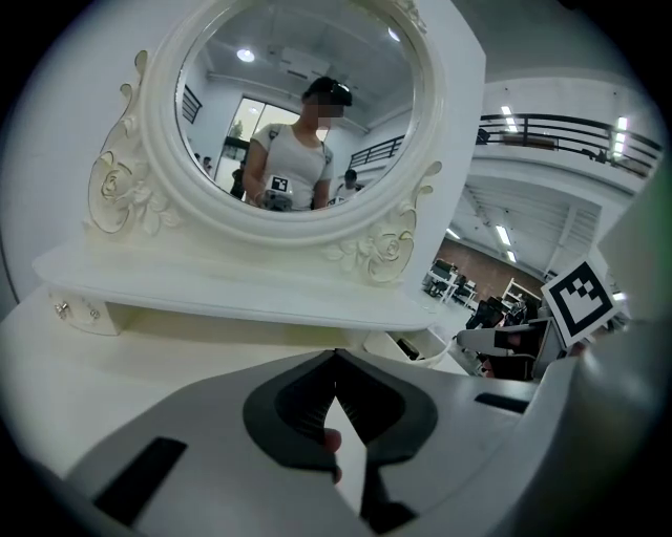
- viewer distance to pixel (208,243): 0.204 m
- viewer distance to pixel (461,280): 3.939 m
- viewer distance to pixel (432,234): 0.413 m
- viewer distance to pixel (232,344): 0.200 m
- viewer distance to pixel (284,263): 0.265 m
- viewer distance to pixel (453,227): 3.644 m
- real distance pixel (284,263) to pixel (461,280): 5.320 m
